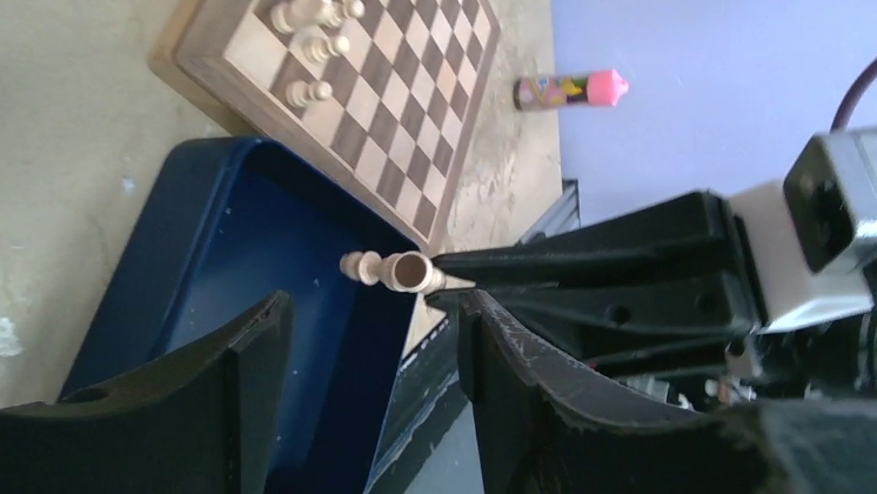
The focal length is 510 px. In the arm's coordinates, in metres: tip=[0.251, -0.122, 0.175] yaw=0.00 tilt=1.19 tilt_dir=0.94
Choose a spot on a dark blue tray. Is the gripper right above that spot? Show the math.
Dark blue tray: at (249, 226)
Spot straight below the gripper: (108, 269)
Offset right in the image ≈ 0.084 m
Offset up in the image ≈ 0.021 m
Image right, in the arm's axes = (cos(yaw), sin(yaw)) = (cos(0.00), sin(0.00)) = (1.000, 0.000)
Image up, in the arm's axes = (-sin(yaw), cos(yaw)) = (0.000, 1.000)
Move = offset right · image right + offset up · image up = 0.084 · (1.000, 0.000) + 0.021 · (0.000, 1.000) = (0.084, 0.021) m
New position = tip + move = (0.251, -0.122) + (0.084, 0.021) = (0.335, -0.101) m
Length of the move = √(0.084² + 0.021²) = 0.087 m
Lined up (within 0.02 m)? 0.087 ≥ 0.02, so no
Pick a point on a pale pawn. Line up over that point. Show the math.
Pale pawn: at (306, 93)
Spot straight below the gripper: (108, 269)
Offset right in the image ≈ 0.095 m
Offset up in the image ≈ 0.100 m
Image right, in the arm's axes = (cos(yaw), sin(yaw)) = (cos(0.00), sin(0.00)) = (1.000, 0.000)
Image up, in the arm's axes = (-sin(yaw), cos(yaw)) = (0.000, 1.000)
Move = offset right · image right + offset up · image up = 0.095 · (1.000, 0.000) + 0.100 · (0.000, 1.000) = (0.095, 0.100) m
New position = tip + move = (0.251, -0.122) + (0.095, 0.100) = (0.346, -0.022) m
Length of the move = √(0.095² + 0.100²) = 0.138 m
Lined up already (within 0.02 m)? 0.138 ≥ 0.02, so no
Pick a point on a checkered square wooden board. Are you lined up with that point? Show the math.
Checkered square wooden board: at (381, 135)
Spot straight below the gripper: (108, 269)
Offset right in the image ≈ 0.185 m
Offset up in the image ≈ 0.089 m
Image right, in the arm's axes = (cos(yaw), sin(yaw)) = (cos(0.00), sin(0.00)) = (1.000, 0.000)
Image up, in the arm's axes = (-sin(yaw), cos(yaw)) = (0.000, 1.000)
Move = offset right · image right + offset up · image up = 0.185 · (1.000, 0.000) + 0.089 · (0.000, 1.000) = (0.185, 0.089) m
New position = tip + move = (0.251, -0.122) + (0.185, 0.089) = (0.436, -0.033) m
Length of the move = √(0.185² + 0.089²) = 0.205 m
Lined up (within 0.02 m)? 0.205 ≥ 0.02, so no
